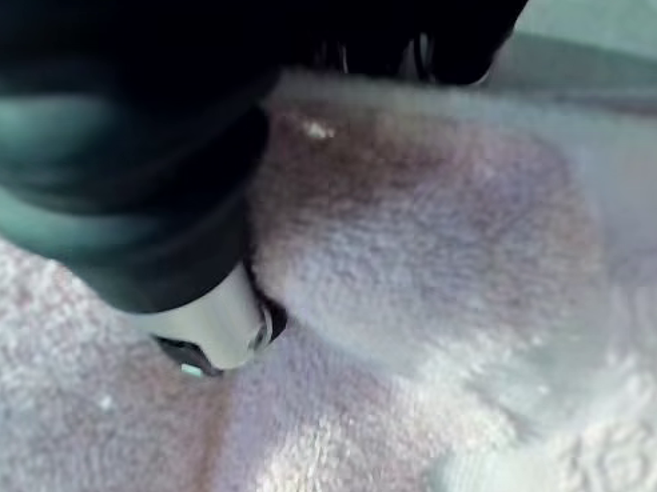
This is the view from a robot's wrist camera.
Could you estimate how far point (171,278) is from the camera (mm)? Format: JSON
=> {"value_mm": 80}
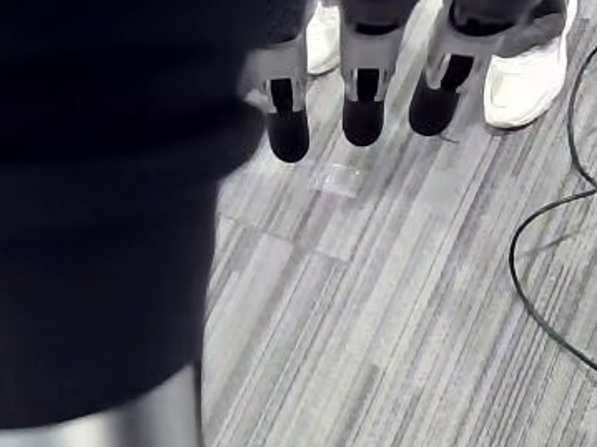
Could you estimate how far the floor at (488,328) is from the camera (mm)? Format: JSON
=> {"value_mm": 676}
